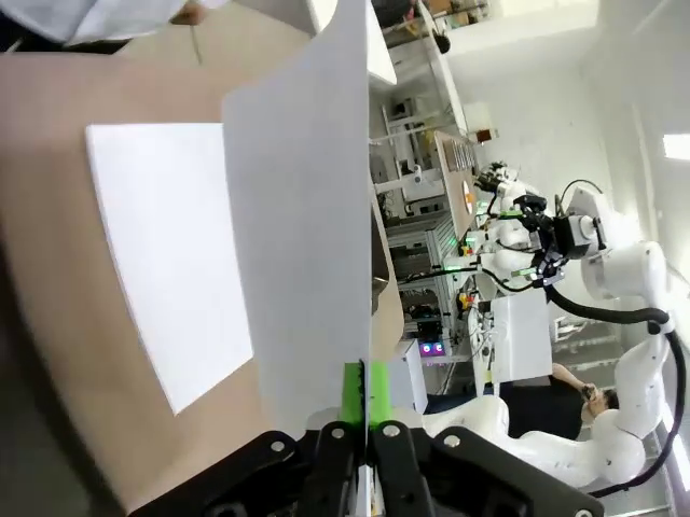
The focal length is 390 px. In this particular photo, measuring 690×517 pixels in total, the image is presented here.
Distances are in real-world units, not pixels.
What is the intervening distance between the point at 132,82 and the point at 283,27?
8.327 feet

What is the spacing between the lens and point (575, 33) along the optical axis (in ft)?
9.341

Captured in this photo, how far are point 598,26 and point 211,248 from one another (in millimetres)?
4104

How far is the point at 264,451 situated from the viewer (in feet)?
0.306

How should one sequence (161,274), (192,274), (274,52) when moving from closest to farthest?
(161,274), (192,274), (274,52)

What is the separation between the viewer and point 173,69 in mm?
401

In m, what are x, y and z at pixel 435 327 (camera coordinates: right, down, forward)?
(0.596, 0.422, 2.481)

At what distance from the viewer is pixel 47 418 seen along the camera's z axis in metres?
0.227

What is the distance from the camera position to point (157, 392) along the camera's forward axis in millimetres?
337

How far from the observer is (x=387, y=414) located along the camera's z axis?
11.5cm

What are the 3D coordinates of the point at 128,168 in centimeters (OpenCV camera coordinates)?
(-21.4, -9.4, 34.0)

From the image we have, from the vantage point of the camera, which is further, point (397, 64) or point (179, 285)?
point (397, 64)

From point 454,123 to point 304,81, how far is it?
3554mm

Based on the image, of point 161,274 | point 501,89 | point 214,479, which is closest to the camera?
point 214,479

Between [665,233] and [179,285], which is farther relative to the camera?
[665,233]

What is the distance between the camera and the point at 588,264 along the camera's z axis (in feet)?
2.148

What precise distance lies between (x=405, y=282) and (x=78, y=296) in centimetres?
211.6

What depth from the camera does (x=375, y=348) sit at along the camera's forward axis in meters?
0.812

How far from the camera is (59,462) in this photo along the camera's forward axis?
227 millimetres

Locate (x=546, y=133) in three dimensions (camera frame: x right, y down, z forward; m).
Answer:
(2.567, -1.654, 4.308)

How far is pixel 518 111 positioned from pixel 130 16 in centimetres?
493.5

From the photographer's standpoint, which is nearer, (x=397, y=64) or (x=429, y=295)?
(x=429, y=295)

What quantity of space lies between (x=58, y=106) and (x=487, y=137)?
472.0 centimetres
